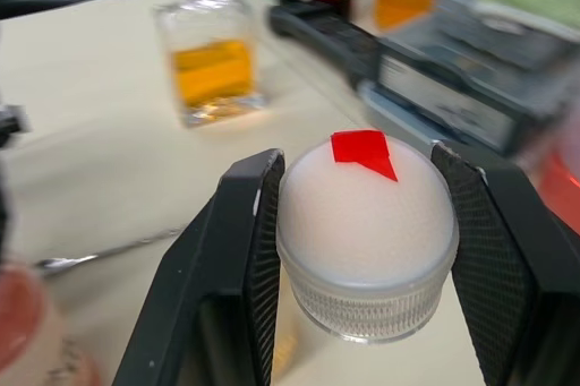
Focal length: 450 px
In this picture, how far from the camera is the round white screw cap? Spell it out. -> seventy-nine millimetres
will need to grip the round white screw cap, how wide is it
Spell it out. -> thirty-three millimetres
